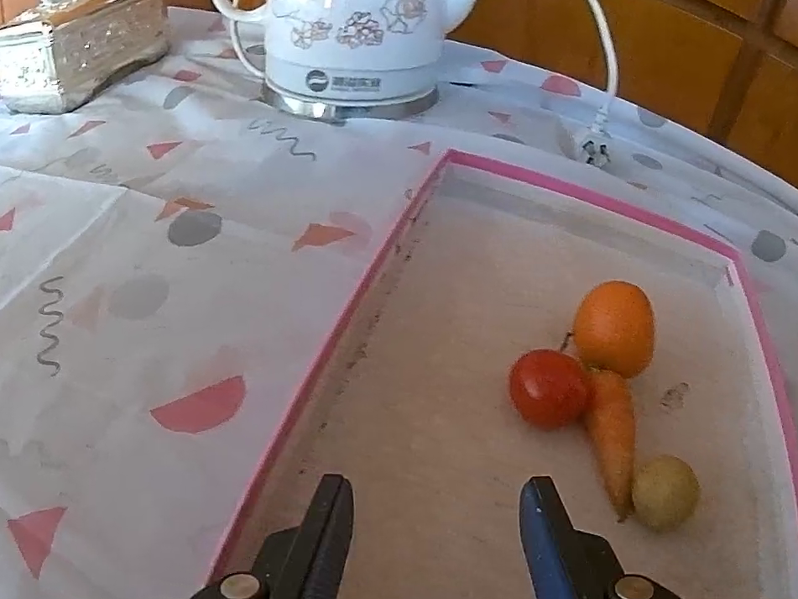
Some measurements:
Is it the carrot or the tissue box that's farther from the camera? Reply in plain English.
The tissue box sits farther back.
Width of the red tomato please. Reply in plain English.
Something like 3 cm.
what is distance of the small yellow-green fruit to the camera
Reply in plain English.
It's roughly 16 cm from the lens.
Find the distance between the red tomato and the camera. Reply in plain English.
I'd say 18 cm.
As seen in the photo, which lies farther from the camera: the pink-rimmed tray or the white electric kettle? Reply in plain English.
The white electric kettle is further away.
